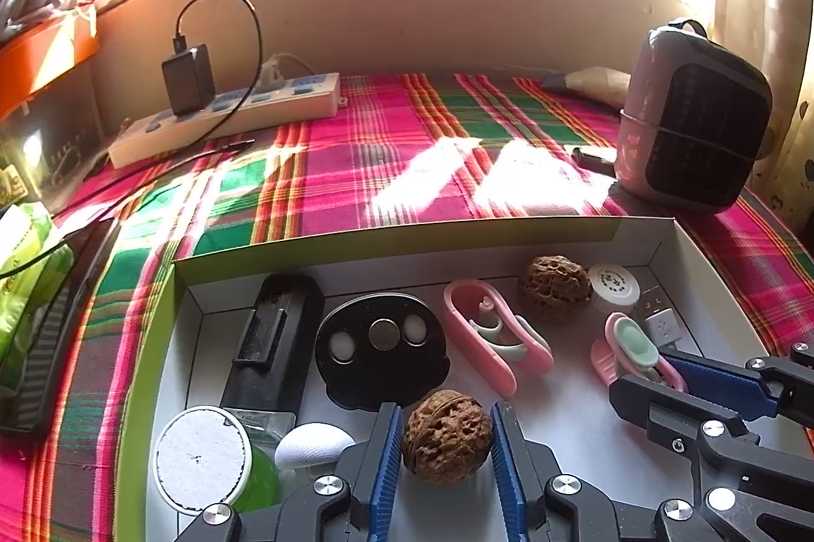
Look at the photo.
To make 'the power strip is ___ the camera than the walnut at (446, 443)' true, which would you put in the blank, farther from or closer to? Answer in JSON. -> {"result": "farther from"}
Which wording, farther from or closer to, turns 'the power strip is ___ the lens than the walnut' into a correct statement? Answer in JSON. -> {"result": "farther from"}
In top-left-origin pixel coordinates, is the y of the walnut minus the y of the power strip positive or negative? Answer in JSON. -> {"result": "positive"}
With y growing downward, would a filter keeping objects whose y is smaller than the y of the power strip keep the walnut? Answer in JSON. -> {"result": "no"}
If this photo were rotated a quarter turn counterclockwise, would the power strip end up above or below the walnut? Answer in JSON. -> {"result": "below"}
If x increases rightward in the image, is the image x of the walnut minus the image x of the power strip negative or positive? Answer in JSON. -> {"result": "positive"}
